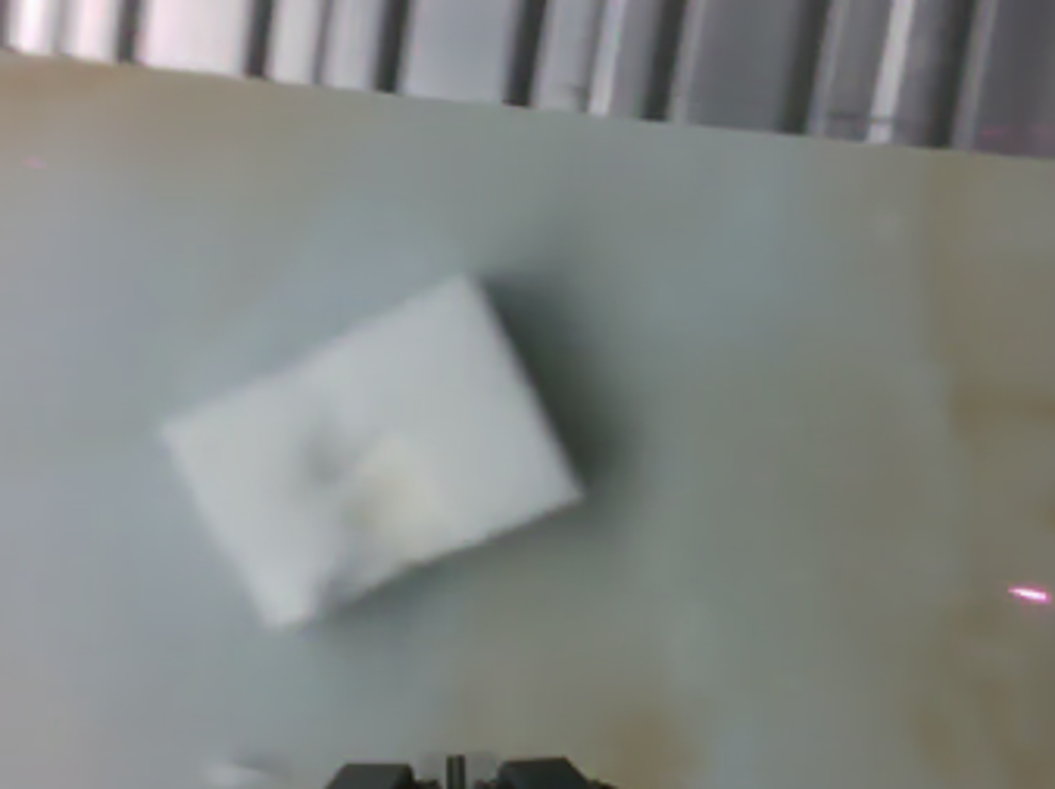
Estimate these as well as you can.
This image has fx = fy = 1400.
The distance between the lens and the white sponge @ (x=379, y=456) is 39.8cm.
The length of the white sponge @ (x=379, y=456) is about 10.0cm.
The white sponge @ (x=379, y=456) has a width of 6.6cm.
